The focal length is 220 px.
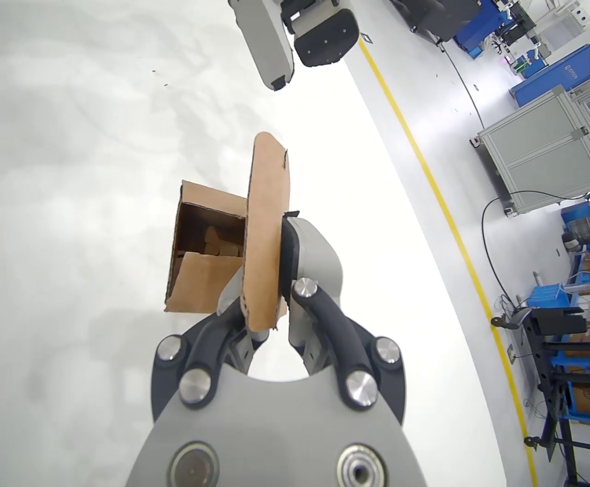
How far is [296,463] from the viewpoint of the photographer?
46 mm

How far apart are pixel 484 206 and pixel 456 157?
556 mm

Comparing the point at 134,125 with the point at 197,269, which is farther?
the point at 134,125

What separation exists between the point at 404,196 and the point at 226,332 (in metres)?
0.40

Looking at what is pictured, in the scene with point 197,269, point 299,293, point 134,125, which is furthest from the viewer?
point 134,125

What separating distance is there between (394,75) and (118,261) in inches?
103.37

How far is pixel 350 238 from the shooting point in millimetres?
308

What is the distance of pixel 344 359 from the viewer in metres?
0.06

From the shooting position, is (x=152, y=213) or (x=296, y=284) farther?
(x=152, y=213)

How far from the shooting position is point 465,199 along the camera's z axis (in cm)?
188.2

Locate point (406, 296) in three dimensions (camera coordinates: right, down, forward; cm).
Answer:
(18.8, 9.0, 32.3)

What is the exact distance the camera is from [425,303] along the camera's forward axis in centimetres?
33.5

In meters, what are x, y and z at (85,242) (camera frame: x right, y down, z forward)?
(-0.175, 0.005, 0.195)

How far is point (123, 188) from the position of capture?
0.714ft

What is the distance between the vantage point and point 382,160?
0.38 meters

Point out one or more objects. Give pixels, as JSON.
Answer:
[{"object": "black cable", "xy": [482, 225]}, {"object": "grey cabinet", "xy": [530, 152]}]

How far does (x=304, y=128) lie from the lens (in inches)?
12.93

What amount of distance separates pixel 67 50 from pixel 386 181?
1.500 feet
